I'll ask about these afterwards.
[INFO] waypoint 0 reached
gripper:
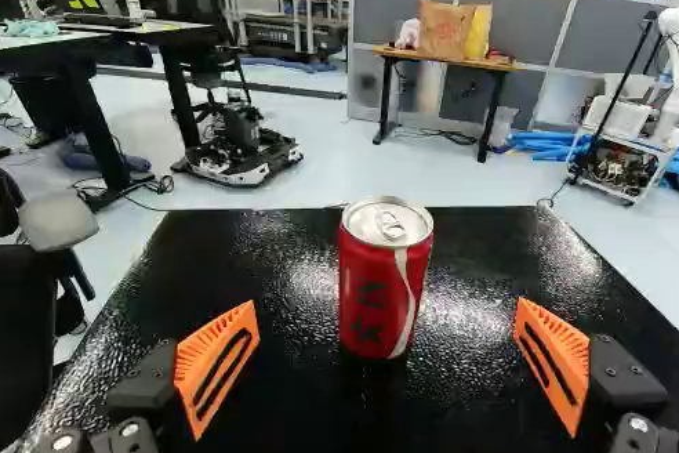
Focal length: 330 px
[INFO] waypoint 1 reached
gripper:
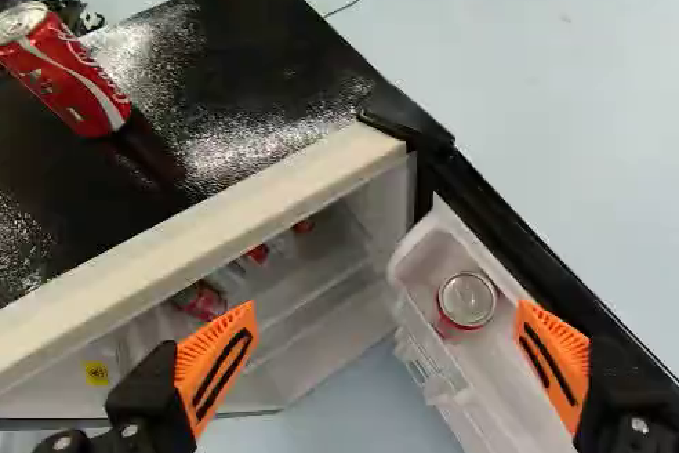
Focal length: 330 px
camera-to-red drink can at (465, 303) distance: 0.300 meters
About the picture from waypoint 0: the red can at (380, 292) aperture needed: 0.053 meters
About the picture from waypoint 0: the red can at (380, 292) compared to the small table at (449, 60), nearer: The red can
